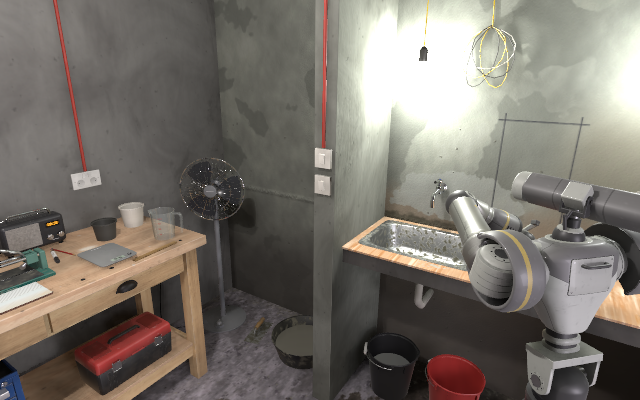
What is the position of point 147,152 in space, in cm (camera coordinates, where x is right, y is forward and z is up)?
(-105.2, 233.9, 29.0)

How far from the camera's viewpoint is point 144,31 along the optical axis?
7.191 feet

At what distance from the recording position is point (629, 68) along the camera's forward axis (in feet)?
4.987

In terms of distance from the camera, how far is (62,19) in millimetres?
1840

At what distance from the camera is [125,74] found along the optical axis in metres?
2.142

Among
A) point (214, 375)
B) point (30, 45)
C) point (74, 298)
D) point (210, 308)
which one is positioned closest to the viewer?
point (74, 298)

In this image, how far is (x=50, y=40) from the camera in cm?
181.3

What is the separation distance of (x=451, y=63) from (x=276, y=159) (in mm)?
1257

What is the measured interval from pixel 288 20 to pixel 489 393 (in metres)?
2.446

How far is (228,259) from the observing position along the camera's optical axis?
3.113 m

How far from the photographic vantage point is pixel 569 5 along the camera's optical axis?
5.154 feet

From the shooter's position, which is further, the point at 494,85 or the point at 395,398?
the point at 395,398

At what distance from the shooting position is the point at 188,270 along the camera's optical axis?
6.635 feet

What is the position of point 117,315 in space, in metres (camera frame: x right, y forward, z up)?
(-1.245, 2.357, -0.710)

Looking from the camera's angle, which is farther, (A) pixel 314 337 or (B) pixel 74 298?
(A) pixel 314 337

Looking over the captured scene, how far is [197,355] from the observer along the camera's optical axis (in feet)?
7.178

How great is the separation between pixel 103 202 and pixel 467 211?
6.409 ft

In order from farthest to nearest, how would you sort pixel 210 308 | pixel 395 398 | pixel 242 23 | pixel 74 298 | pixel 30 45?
pixel 210 308 > pixel 242 23 > pixel 395 398 > pixel 30 45 > pixel 74 298

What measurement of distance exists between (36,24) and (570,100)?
7.896 feet

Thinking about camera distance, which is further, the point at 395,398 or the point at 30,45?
the point at 395,398

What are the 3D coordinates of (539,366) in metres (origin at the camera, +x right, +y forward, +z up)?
(0.560, 0.978, -0.424)

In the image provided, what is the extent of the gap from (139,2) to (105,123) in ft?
2.311

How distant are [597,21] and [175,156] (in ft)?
7.609
